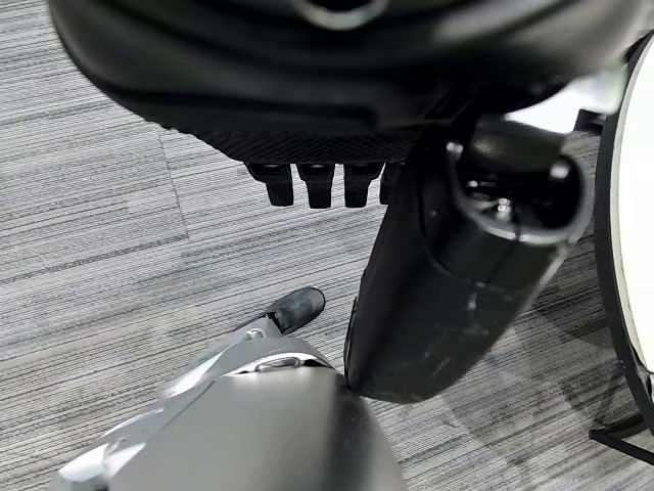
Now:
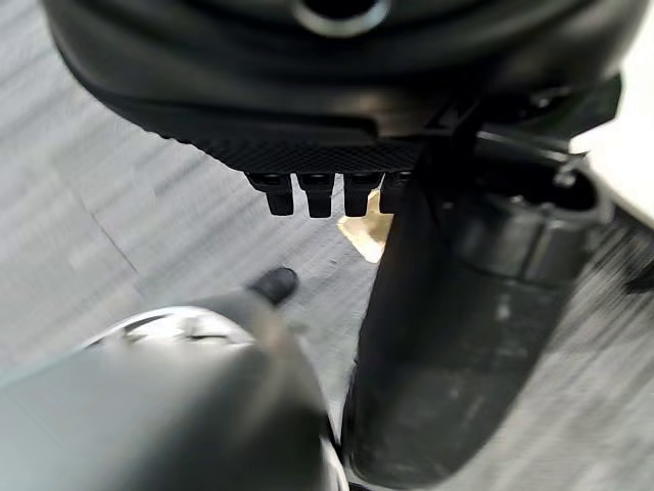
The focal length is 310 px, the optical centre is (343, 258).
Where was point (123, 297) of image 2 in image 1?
[170, 265]
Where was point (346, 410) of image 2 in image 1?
on the gripper
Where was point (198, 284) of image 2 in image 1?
[245, 284]
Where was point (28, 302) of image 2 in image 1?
[76, 229]
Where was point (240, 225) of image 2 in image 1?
[305, 246]
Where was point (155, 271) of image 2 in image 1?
[211, 254]
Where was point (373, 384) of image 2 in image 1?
on the gripper
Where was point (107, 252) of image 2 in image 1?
[173, 216]
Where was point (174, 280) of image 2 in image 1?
[224, 270]
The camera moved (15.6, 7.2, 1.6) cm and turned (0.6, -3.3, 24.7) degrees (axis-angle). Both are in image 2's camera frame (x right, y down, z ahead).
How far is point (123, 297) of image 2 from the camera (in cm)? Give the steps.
Same point in image 1: (170, 265)
Lens distortion: small
Corrected for the turn = (170, 265) rotated by (-0.6, 3.3, -24.7) degrees = (211, 334)
Parallax in x = 211 − 123 = 88 px
Pixels from centre = 211 − 343 = -132 px
Depth = (focal length × move right − pixels from centre × move ahead) / parallax = (310 × 15.6 − (-132) × 1.6) / 88 = (4836 − (-211.2)) / 88 = 5047.2 / 88 = 57.4 cm
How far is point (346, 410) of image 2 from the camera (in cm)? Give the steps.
Same point in image 1: it moves with the camera, so can't triangulate
Depth ≈ 8.2 cm
